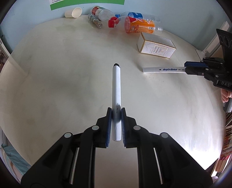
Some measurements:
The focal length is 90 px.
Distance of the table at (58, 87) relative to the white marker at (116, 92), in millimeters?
161 millimeters
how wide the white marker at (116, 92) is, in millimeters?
13 millimeters
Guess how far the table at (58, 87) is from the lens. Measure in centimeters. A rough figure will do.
20 centimeters
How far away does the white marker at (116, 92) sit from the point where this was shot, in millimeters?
140 millimeters
